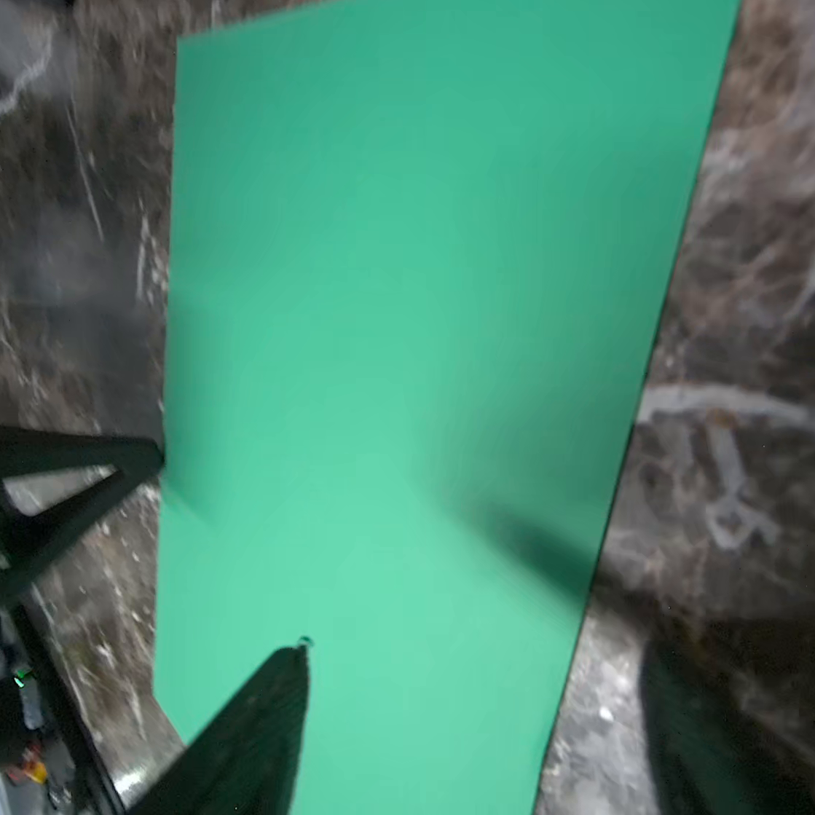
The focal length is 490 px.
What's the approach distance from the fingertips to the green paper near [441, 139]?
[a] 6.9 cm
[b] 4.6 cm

[a] 6.9 cm

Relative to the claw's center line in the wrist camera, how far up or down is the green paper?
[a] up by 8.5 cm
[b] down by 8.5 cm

[a] up by 8.5 cm

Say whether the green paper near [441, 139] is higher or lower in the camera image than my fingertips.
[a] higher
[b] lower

[a] higher

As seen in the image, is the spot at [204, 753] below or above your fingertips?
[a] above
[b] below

[b] below

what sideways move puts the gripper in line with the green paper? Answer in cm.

Left by 0.7 cm.

